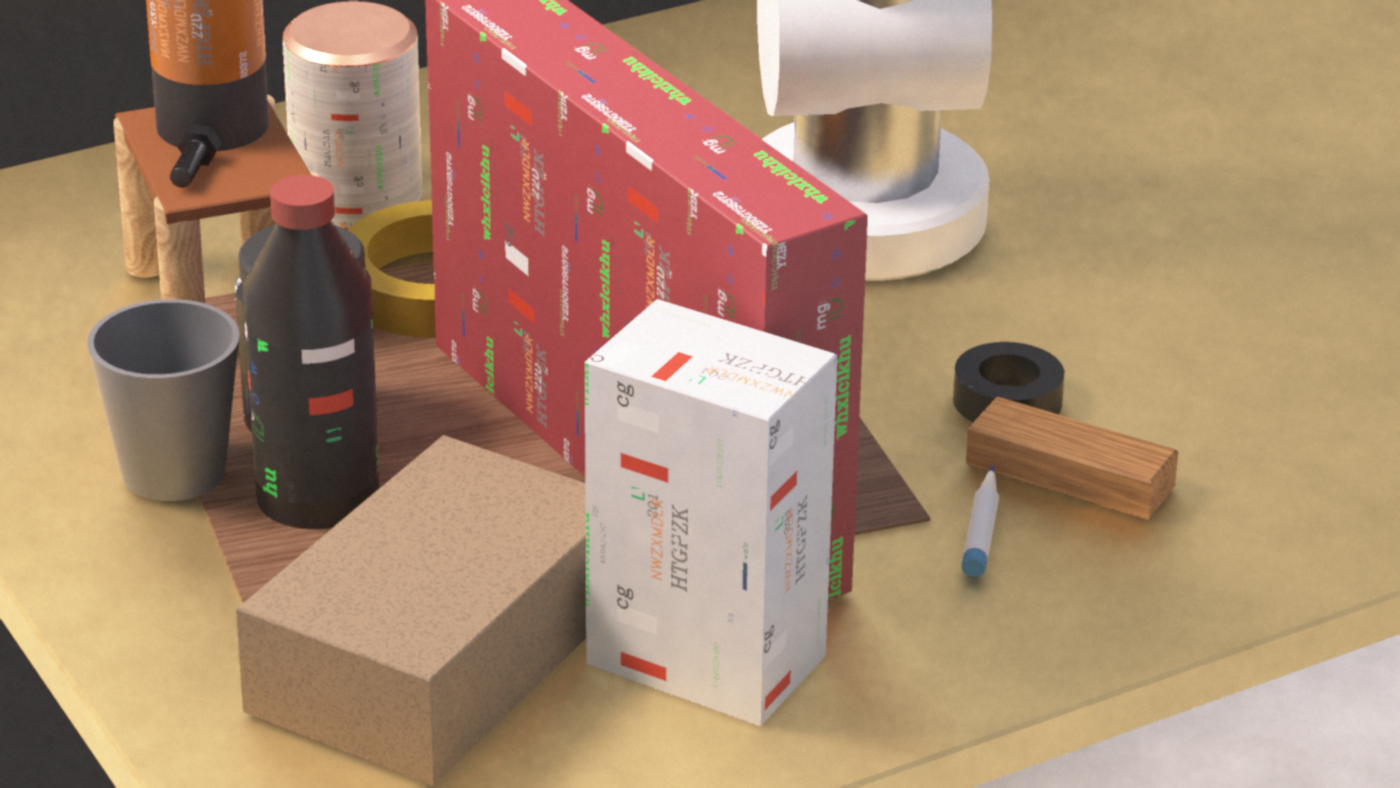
distance the can at (356, 104) and the bottle at (310, 364)
Answer in metres. Format: JSON
=> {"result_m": 0.30}
What's the depth to the cup at (167, 394)? Answer in metres. Format: JSON
=> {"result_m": 1.77}
Which is more close to camera, the box at (708, 509) or the can at (356, 104)? Format: JSON
=> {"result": "box"}
Checking: how far is pixel (1398, 694) from my camera right now? Answer in metres. Format: JSON
=> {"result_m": 2.98}
How far into the scene is the bottle at (310, 364), counting from the camera? Answer in metres. Format: JSON
=> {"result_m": 1.74}
Say the depth of pixel (326, 117). Answer in metres. Format: JSON
=> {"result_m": 2.01}
